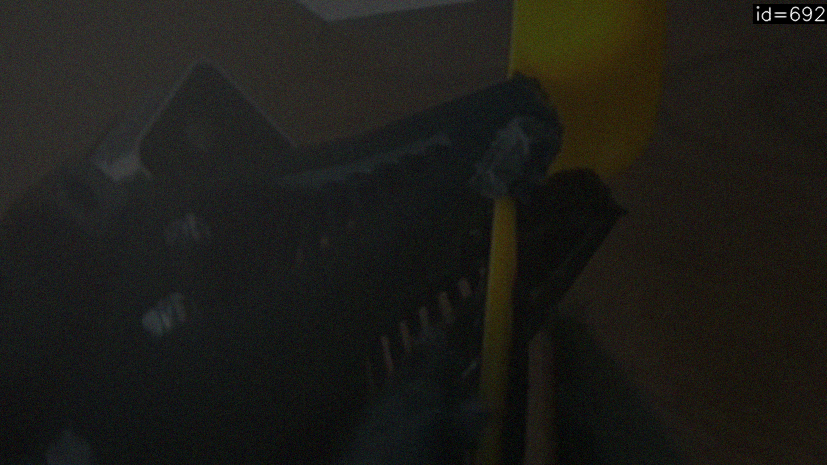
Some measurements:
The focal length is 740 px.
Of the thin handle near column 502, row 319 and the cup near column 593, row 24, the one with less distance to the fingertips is the thin handle.
